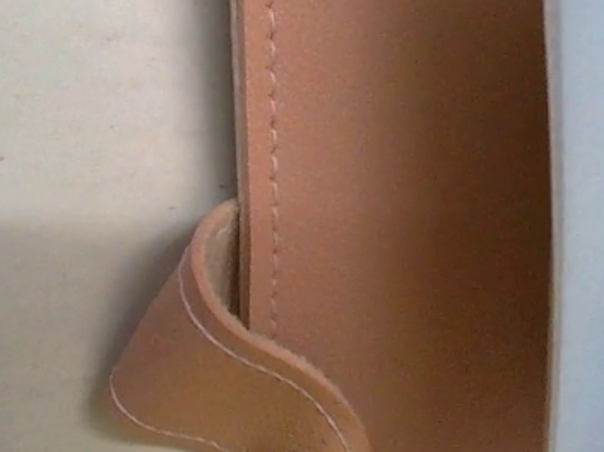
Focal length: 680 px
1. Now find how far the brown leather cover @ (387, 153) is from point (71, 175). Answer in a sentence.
Taking depth into account, point (71, 175) and the brown leather cover @ (387, 153) are 3.7 centimeters apart.
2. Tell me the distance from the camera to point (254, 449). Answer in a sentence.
Along the camera's viewing axis, point (254, 449) is 8.4 centimeters out.
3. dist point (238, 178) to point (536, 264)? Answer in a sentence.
Between point (238, 178) and point (536, 264), the distance is 4.7 centimeters.
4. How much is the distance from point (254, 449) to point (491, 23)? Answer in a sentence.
The distance of point (254, 449) from point (491, 23) is about 6.1 centimeters.
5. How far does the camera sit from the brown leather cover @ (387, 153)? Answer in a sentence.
The estimated depth of the brown leather cover @ (387, 153) from the camera is 8.3 centimeters.
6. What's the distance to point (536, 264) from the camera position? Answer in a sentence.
The depth at point (536, 264) is 9.8 centimeters.
